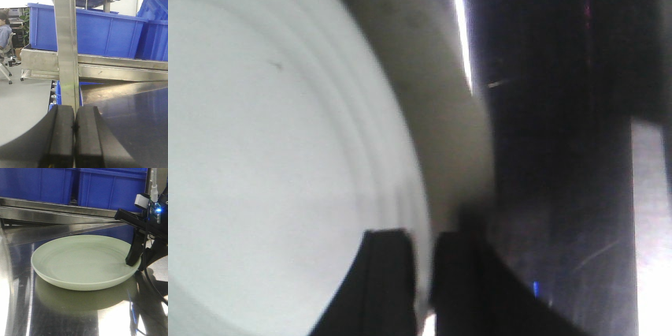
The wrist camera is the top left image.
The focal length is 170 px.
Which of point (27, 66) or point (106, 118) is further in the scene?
point (27, 66)

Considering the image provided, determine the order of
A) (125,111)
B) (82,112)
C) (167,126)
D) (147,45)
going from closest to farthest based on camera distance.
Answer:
1. (82,112)
2. (167,126)
3. (125,111)
4. (147,45)

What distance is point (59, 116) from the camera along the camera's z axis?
99 millimetres

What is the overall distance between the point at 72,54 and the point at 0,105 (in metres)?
1.884

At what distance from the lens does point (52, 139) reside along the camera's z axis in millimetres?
78

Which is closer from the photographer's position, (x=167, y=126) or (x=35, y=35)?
(x=167, y=126)

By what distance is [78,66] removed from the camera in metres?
0.573

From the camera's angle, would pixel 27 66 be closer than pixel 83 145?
No

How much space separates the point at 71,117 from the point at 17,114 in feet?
6.449

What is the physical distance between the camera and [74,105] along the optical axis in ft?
1.993

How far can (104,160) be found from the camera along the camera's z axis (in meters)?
0.068

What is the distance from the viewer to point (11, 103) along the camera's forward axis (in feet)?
7.025

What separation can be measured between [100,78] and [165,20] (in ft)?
1.121

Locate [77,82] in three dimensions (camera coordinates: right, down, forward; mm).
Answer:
(-21, -5, 584)

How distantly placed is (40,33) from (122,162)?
0.665 metres

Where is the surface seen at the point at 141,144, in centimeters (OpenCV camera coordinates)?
(9.8, 10.4, 31.7)

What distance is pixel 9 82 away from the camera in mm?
2833

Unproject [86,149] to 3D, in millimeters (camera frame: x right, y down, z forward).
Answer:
(1, 28, 75)

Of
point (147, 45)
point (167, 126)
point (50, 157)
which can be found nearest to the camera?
point (50, 157)

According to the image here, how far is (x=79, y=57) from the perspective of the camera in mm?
606

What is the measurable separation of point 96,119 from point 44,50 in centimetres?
64.4

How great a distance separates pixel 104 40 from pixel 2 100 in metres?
1.952

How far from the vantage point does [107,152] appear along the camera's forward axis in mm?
72
